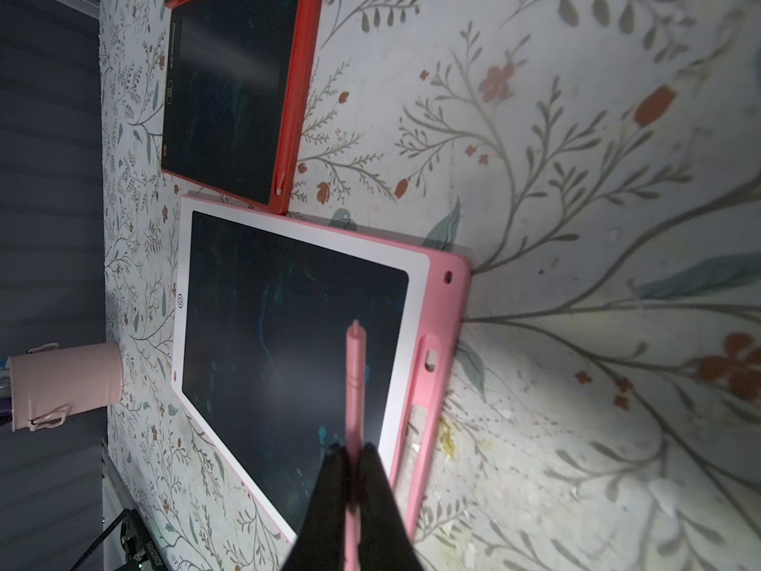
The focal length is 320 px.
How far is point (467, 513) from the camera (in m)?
0.13
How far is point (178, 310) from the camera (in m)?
0.31
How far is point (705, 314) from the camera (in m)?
0.08
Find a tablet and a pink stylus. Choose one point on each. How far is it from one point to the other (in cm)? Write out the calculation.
Tablet: pixel (279, 280), depth ≈ 20.3 cm
Pink stylus: pixel (356, 346), depth ≈ 9.0 cm
Difference in the image plane ≈ 5.1 cm
Depth difference = 20.3 - 9.0 = 11.3 cm
Straight-line distance = sqrt(difference in the image plane^2 + depth difference^2) = sqrt(5.1^2 + 11.3^2) = 12.4 cm
